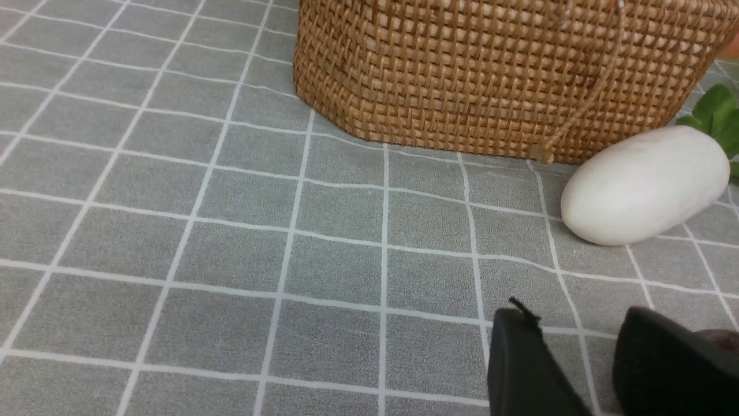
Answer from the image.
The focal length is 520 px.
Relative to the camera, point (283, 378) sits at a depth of 8.3 in.
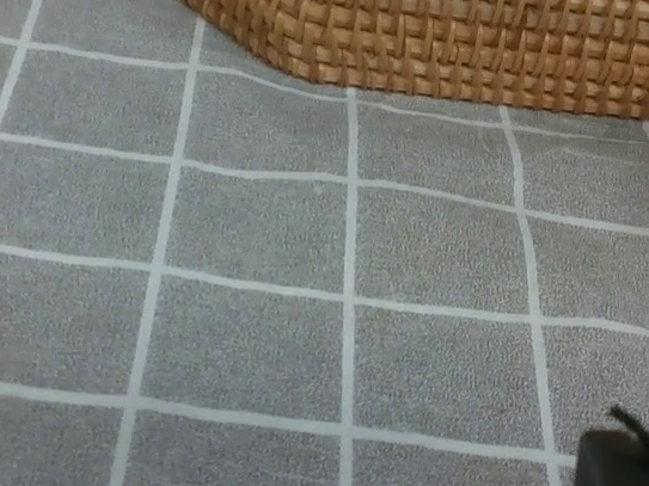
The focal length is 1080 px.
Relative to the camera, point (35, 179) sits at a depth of 10.9 in.
